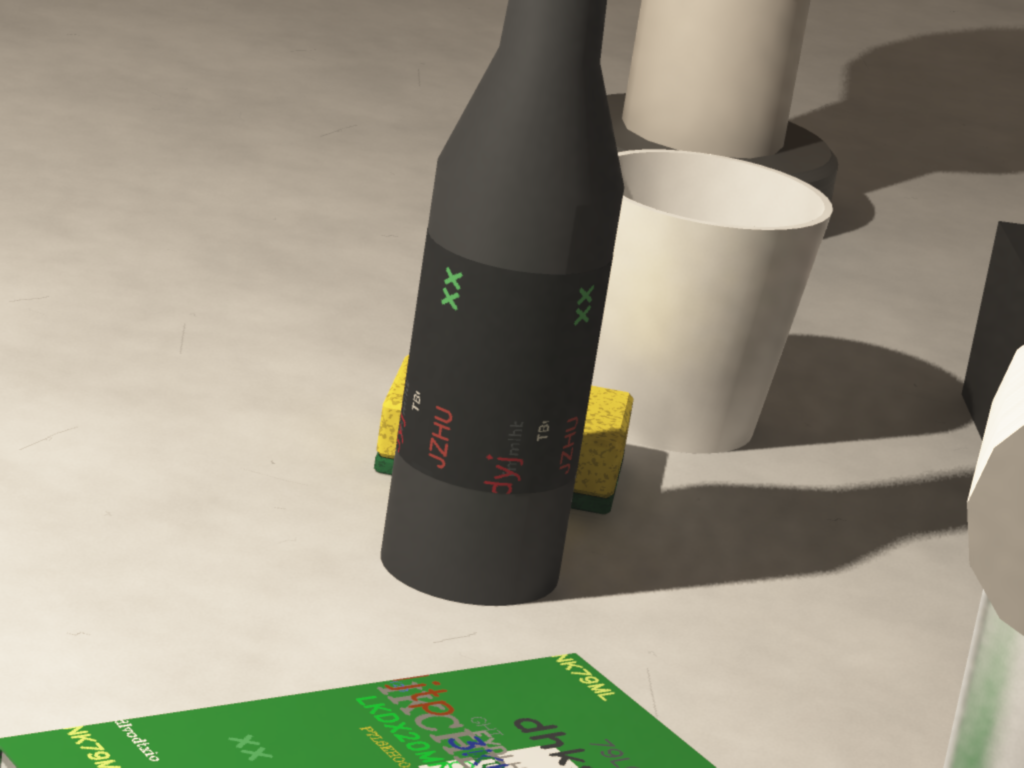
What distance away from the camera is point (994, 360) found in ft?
3.940

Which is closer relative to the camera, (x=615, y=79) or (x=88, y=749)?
(x=88, y=749)

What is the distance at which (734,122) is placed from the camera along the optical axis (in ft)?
4.569

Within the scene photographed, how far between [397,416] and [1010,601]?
1.264 feet

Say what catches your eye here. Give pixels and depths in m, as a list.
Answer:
- cup (704, 293): 1.113 m

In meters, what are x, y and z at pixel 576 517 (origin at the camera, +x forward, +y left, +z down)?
(1.073, -0.023, 0.047)

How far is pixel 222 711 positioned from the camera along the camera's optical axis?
0.876 meters

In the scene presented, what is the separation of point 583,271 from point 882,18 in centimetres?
94.0

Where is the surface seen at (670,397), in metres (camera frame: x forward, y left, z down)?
(1.135, -0.059, 0.005)

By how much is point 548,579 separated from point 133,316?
263 mm

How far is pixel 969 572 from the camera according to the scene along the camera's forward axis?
107.9cm

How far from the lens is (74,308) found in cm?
119.3

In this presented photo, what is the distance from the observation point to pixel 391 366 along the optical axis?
1.185 metres

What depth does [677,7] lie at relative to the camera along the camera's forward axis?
1381 mm

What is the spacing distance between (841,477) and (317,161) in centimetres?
37.2

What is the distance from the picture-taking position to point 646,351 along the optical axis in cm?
113.0

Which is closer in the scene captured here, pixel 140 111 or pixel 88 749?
pixel 88 749

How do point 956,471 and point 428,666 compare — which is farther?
point 956,471
